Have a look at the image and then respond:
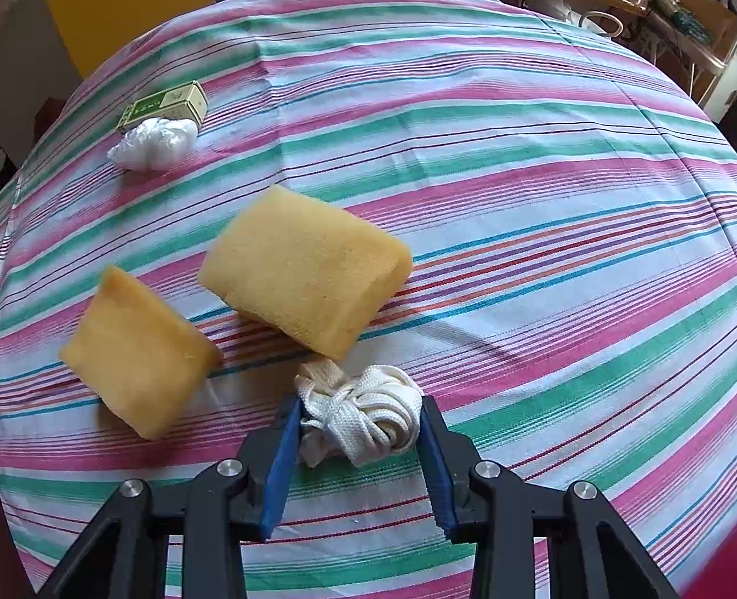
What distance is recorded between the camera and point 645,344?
0.426ft

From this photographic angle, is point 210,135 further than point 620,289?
Yes

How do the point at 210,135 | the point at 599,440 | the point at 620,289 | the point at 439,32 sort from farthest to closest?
the point at 439,32 > the point at 210,135 > the point at 620,289 > the point at 599,440

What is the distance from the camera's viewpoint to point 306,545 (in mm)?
110

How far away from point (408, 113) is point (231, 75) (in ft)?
0.534

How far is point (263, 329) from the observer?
14.9 cm

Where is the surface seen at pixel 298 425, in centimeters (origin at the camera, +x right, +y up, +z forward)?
(-2.3, -4.2, 10.4)

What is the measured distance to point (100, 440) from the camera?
0.129m

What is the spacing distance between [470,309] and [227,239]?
10.9 cm

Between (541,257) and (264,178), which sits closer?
(541,257)

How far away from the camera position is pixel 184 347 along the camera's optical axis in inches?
4.91

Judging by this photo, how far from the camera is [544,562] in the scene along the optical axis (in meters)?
0.096

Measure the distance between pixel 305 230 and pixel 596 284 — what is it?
0.145m

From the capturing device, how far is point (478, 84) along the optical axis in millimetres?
209

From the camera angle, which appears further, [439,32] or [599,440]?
[439,32]

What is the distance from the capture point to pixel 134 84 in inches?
8.44

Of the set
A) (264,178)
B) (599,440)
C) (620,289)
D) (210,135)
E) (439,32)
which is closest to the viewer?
(599,440)

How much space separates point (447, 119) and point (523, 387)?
168mm

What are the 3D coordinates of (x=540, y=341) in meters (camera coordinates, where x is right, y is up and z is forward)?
(0.078, -0.018, 0.137)

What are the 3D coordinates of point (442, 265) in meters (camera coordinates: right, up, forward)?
(0.035, 0.016, 0.155)

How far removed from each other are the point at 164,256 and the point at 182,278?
23 millimetres

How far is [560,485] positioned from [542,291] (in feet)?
0.295

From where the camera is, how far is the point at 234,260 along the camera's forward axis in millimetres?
124
